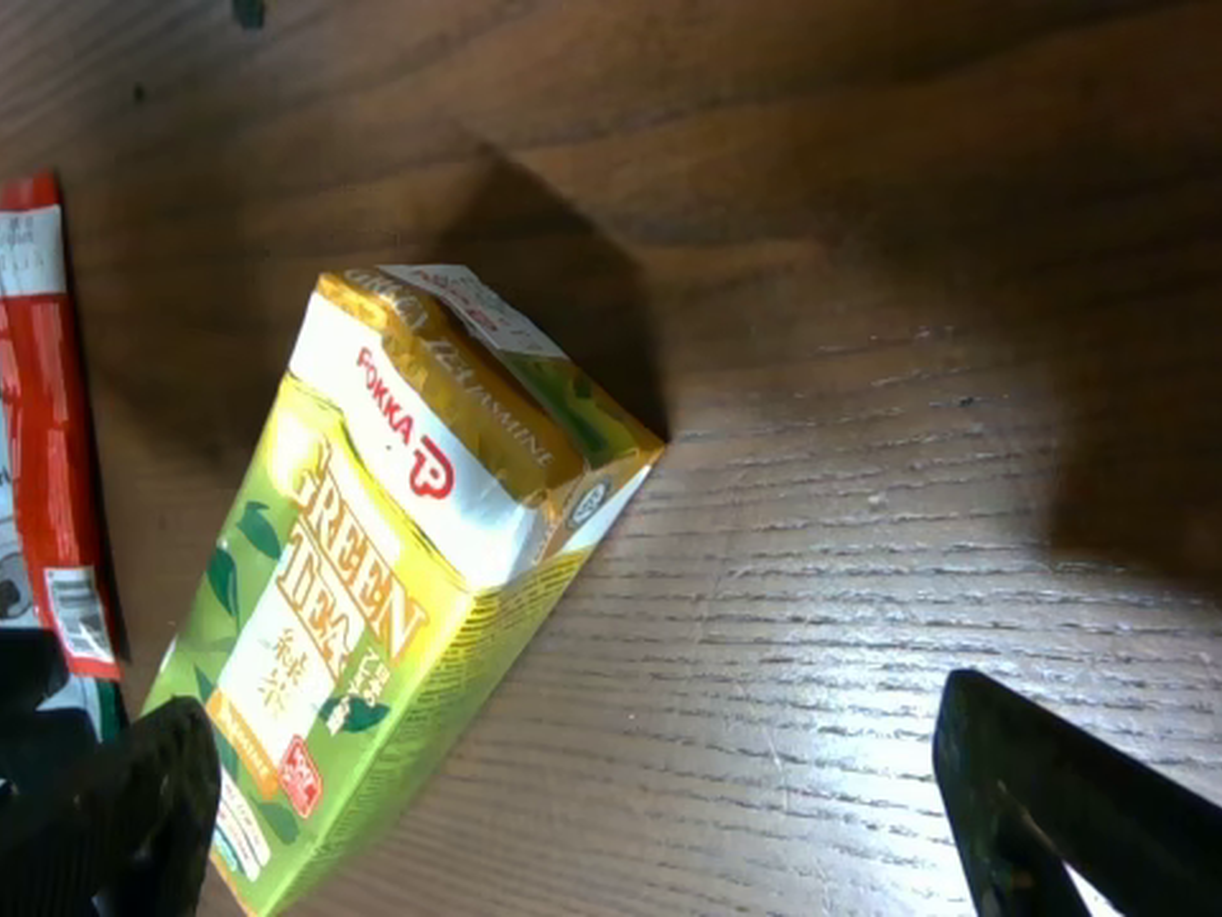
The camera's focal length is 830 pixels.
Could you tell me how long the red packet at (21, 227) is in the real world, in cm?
In the real world, the longest dimension of the red packet at (21, 227) is about 15.2 centimetres.

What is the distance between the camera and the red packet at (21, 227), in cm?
The distance between the lens and the red packet at (21, 227) is 24.1 centimetres.

